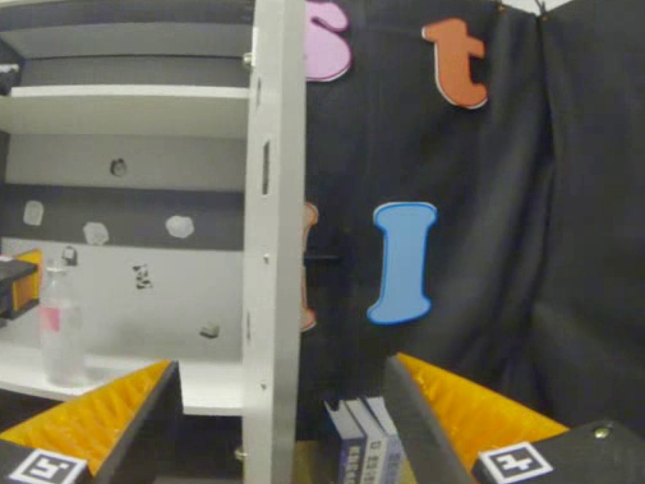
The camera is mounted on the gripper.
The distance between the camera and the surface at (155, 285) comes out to 76.0 cm.
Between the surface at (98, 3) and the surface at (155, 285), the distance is 59.9 cm.
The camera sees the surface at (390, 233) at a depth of 91.1 cm.
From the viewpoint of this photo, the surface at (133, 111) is 54.4 cm away.
